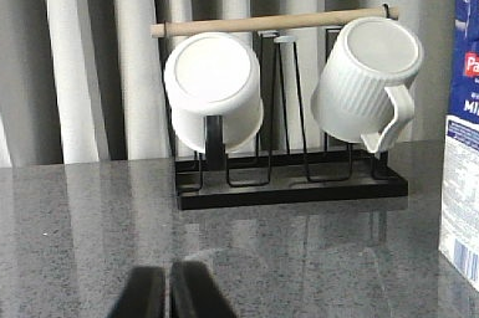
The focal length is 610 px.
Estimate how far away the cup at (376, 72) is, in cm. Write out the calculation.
Actual size ≈ 12.0 cm
Opposite edges: (347, 141), (398, 22)
Apparent size = √((398 − 347)² + (141 − 22)²) = 129 px
Distance from the camera = focal length × actual size / apparent size = 610 × 12.0 / 129 = 56.7 cm
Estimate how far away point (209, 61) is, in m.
0.552
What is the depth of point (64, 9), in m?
0.739
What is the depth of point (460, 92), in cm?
42.9
